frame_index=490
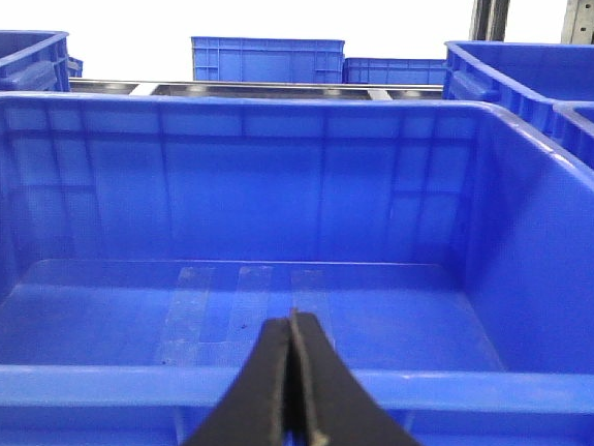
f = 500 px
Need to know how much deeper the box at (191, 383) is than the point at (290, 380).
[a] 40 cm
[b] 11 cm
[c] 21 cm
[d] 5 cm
[d]
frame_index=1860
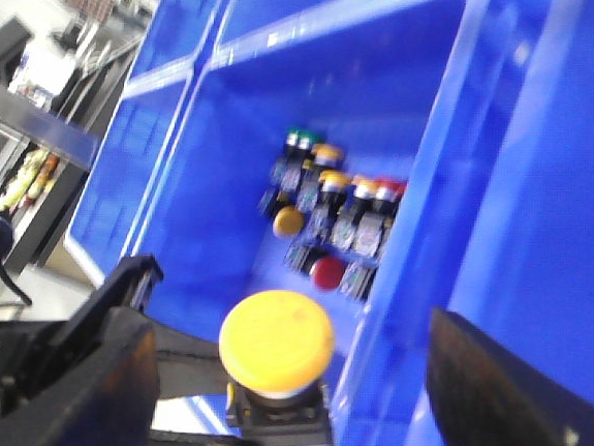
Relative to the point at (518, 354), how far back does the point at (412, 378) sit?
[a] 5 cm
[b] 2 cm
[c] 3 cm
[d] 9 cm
[a]
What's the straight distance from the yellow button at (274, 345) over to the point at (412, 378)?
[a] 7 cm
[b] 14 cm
[b]
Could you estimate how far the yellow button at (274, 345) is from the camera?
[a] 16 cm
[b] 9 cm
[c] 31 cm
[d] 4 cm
[a]
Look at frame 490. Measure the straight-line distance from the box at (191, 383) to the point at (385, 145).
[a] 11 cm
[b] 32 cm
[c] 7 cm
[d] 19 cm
[b]
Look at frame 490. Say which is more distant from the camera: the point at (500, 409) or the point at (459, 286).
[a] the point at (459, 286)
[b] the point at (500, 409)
[a]
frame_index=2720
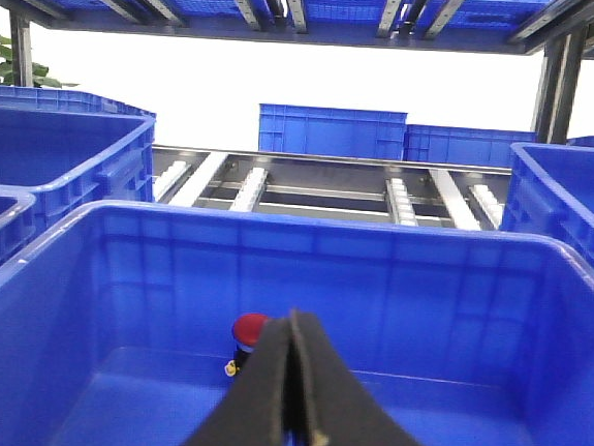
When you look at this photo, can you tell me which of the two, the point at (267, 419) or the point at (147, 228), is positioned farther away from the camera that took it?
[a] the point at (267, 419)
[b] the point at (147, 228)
[b]
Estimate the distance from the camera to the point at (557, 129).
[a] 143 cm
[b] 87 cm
[a]
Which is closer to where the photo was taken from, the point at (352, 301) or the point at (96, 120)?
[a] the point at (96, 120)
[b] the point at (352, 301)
[b]
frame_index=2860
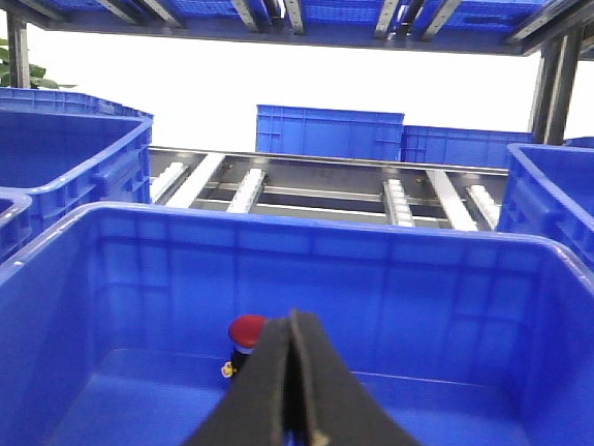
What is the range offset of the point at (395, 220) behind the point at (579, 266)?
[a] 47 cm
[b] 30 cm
[a]
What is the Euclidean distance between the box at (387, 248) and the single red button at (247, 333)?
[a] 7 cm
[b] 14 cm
[b]
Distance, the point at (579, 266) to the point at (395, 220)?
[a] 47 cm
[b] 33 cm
[a]
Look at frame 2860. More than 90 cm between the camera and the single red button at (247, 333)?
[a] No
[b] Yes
[a]
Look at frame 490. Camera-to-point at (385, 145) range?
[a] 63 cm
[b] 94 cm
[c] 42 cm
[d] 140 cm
[c]
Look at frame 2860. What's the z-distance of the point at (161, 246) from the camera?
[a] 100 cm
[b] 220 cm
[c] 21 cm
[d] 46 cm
[d]
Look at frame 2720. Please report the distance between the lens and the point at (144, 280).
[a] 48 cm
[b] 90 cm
[a]
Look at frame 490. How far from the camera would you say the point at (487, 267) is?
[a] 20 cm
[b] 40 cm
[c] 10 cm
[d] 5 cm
[b]
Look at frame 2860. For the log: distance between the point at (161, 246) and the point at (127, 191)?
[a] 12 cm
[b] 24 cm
[b]
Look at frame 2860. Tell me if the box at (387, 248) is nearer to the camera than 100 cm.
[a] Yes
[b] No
[a]
